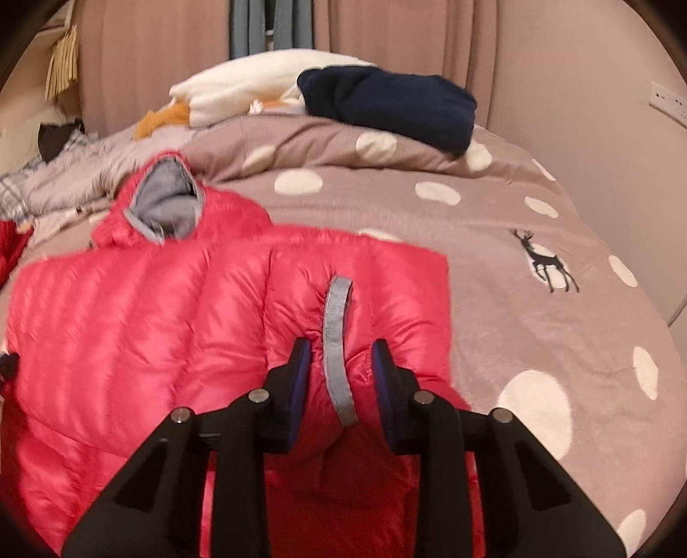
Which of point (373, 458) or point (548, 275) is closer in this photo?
point (373, 458)

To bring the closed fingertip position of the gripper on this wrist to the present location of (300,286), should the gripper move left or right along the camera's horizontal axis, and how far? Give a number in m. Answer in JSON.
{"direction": "left", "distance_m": 0.024}

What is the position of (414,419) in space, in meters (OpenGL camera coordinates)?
(0.021, -0.042, -0.070)

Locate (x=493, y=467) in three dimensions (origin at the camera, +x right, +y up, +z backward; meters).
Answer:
(0.041, -0.052, -0.050)

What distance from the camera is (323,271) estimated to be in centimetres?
14.3

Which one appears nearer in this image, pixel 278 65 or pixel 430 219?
pixel 430 219

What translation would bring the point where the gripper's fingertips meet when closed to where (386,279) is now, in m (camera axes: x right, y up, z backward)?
(0.021, 0.037, -0.009)

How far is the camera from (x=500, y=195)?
0.336 meters

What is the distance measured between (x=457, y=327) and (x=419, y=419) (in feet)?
0.379

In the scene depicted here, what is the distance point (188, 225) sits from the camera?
20.2 centimetres

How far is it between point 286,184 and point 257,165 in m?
0.059

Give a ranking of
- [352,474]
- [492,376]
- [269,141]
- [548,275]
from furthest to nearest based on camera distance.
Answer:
[269,141] → [548,275] → [492,376] → [352,474]

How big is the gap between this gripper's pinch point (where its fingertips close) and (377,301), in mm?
31

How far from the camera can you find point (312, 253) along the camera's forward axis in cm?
15.4

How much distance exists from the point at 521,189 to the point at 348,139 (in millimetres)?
307

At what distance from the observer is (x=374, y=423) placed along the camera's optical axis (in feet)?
0.321

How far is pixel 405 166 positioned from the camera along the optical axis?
37.2 centimetres

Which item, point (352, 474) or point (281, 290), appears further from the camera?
point (281, 290)

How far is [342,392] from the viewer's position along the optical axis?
105mm

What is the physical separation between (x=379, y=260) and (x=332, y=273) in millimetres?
28

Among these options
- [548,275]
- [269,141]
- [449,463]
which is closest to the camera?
[449,463]

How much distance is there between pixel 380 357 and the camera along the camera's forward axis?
0.100 metres

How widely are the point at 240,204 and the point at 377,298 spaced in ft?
0.546

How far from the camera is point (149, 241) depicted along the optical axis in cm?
19.2

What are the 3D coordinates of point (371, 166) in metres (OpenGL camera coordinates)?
(0.042, 0.174, -0.373)

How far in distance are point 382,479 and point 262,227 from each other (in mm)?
193

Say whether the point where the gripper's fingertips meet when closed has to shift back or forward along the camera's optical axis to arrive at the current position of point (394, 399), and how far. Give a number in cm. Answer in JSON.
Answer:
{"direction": "back", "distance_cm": 5.2}
